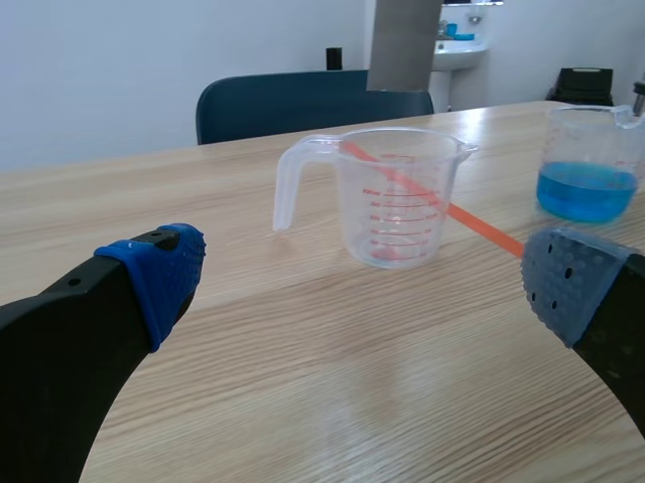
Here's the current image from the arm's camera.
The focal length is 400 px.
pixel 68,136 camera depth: 1.44 metres
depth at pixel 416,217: 0.27 metres
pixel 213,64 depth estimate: 1.57 metres
